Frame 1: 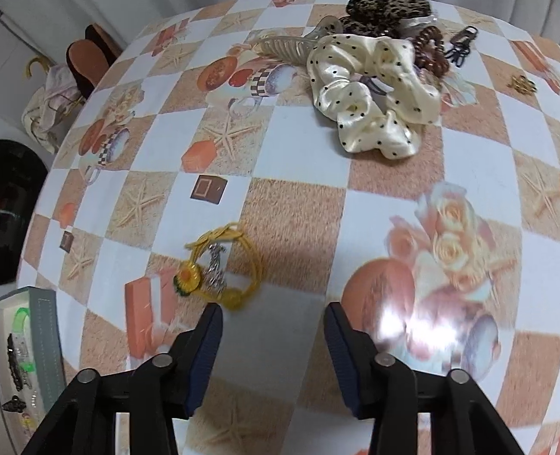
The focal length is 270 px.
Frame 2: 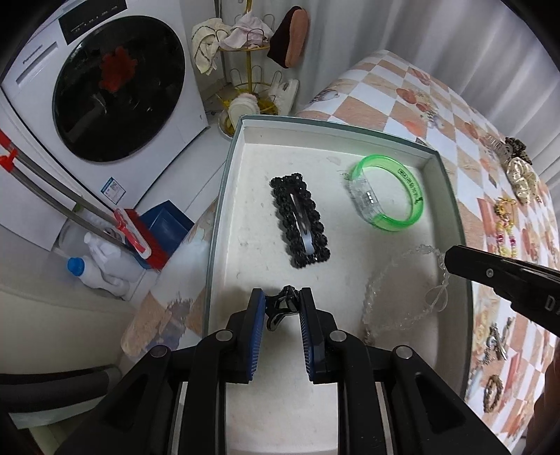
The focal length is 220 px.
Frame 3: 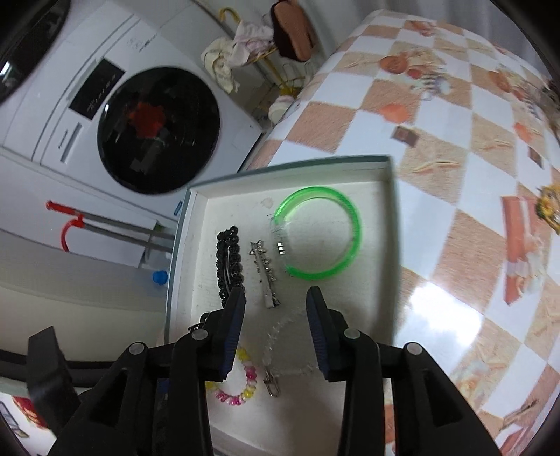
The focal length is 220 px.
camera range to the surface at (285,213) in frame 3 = 191 mm.
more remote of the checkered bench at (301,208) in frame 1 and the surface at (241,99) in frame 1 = The surface at (241,99) in frame 1.
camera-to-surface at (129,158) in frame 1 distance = 221 mm.
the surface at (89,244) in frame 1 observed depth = 202 mm.
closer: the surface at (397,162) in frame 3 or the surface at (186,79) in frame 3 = The surface at (397,162) in frame 3.
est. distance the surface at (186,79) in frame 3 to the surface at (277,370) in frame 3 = 881 mm.
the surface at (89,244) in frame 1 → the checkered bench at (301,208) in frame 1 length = 198 mm.
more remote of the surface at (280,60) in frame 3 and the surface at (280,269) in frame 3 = The surface at (280,60) in frame 3.
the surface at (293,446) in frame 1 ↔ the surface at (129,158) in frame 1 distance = 271 mm.
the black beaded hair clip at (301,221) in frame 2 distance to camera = 164 mm.
